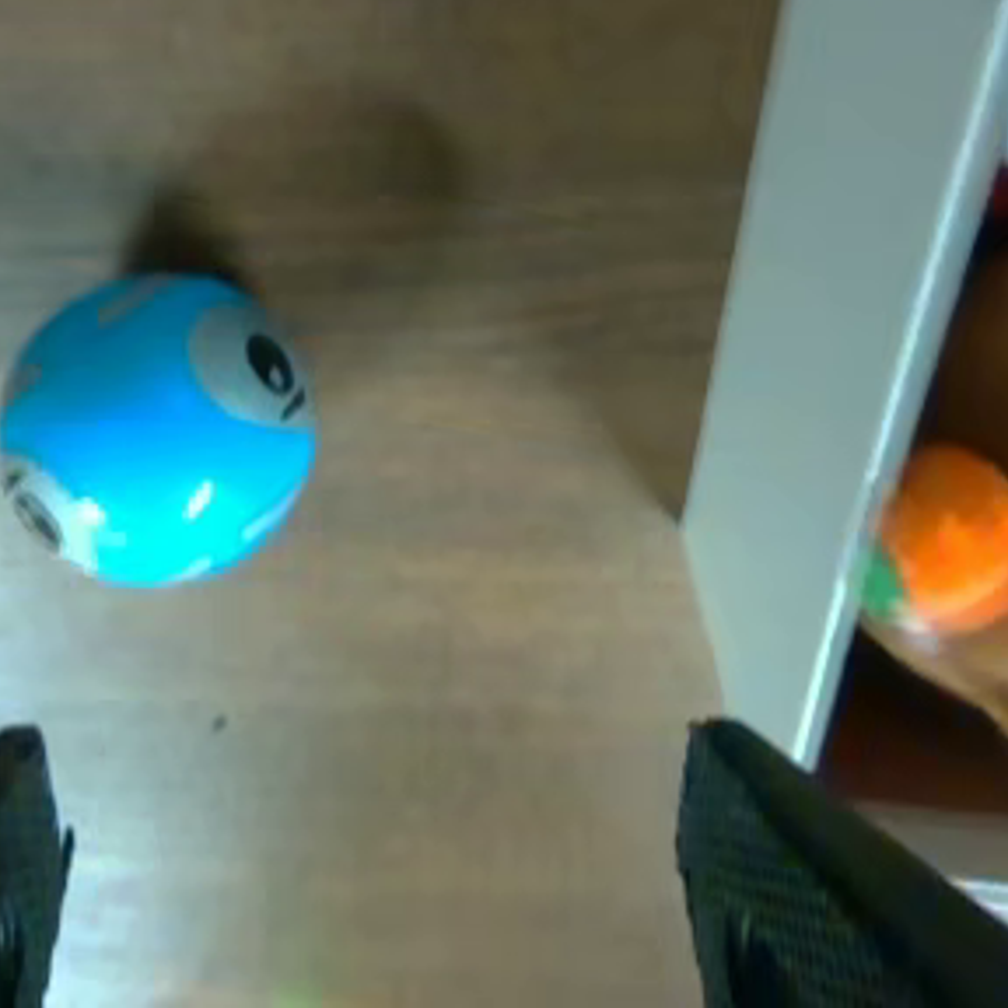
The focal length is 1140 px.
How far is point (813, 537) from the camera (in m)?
0.165
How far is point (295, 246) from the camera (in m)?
0.234
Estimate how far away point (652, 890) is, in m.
0.317
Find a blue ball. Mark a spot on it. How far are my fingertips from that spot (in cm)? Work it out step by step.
Where the fingertips would meet: pixel (371, 783), depth ≈ 9.5 cm
Blue ball: pixel (155, 418), depth ≈ 19.4 cm
Forward = object depth − fingertip depth = 19.4 − 9.5 = 9.9 cm
Right of the fingertips ≈ -3.8 cm
Down from the fingertips ≈ -2.7 cm
Straight-line distance = √(forward² + right² + down²) = √(9.9² + (-3.8)² + (-2.7)²) = 10.9 cm
